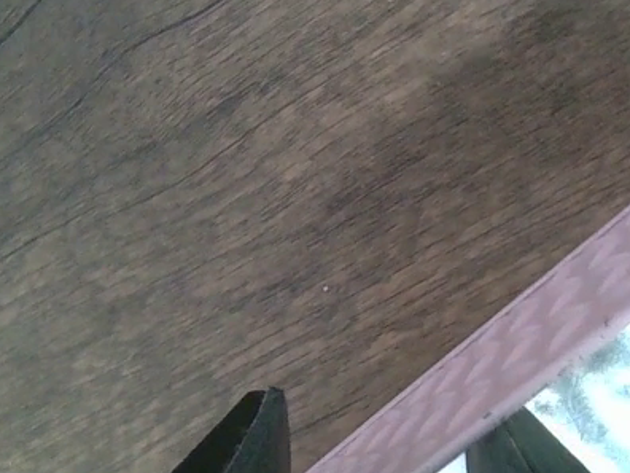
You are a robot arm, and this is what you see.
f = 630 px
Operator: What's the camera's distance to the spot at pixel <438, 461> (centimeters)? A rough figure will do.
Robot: It's roughly 8 cm from the lens.
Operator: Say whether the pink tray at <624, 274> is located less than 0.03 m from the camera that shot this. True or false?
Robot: False
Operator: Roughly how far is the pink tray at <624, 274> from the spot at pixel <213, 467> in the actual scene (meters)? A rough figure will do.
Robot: That's roughly 0.06 m.
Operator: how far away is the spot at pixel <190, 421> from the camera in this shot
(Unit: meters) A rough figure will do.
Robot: It's about 0.15 m away.
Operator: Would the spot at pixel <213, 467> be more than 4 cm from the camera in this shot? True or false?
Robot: True
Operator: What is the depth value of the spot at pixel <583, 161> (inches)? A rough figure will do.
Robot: Looks like 4 in.
